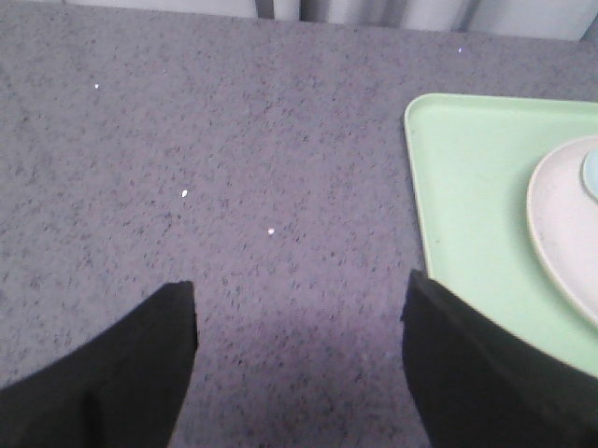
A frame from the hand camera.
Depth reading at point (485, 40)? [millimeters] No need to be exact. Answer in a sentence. Relative to the camera, point (485, 40) sits at a depth of 477 mm.
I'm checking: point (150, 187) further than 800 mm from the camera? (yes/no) No
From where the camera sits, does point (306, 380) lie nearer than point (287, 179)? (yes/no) Yes
